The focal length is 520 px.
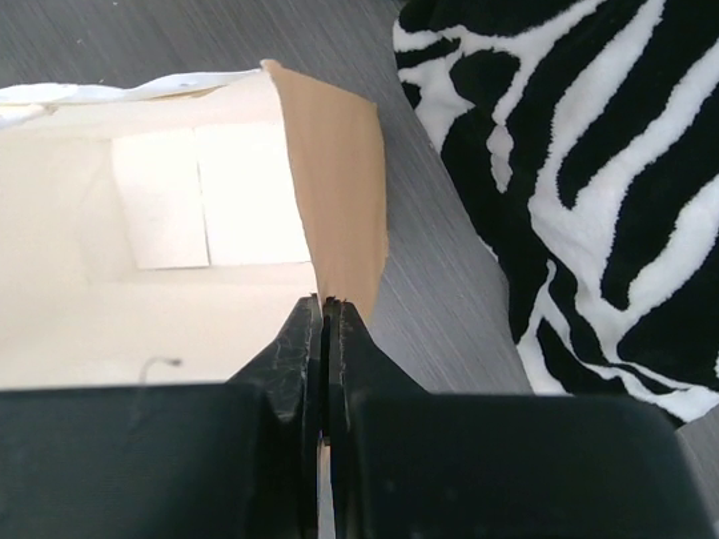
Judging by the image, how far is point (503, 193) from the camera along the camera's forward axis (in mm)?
402

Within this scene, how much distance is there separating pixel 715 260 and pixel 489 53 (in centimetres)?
17.1

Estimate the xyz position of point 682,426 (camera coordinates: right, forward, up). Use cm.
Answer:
(27.9, 46.3, -13.6)

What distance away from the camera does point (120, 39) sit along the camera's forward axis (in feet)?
1.291

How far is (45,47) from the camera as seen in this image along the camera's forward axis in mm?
392

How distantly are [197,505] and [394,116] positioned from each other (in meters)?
0.406

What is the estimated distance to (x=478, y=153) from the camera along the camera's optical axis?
0.397m

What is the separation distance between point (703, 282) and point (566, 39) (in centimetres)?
15.9

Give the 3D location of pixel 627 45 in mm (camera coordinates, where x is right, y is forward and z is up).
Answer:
(133, 258, 111)

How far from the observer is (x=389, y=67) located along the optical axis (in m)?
0.406

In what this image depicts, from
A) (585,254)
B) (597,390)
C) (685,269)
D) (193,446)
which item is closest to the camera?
(193,446)

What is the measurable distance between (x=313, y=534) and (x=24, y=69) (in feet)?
1.489

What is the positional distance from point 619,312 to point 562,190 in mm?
95

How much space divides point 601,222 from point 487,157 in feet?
0.363

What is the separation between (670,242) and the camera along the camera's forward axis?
29.8cm

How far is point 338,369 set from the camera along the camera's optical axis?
9.4 cm

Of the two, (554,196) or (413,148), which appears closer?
(554,196)

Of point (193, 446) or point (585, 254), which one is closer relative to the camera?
point (193, 446)

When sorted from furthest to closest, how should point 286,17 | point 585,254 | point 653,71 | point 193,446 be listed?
point 286,17, point 585,254, point 653,71, point 193,446

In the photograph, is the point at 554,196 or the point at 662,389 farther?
the point at 662,389

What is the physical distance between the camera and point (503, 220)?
41.0 centimetres

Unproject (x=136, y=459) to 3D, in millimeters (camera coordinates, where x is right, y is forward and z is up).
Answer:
(-14, 32, -12)

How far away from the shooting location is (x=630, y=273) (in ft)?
1.058
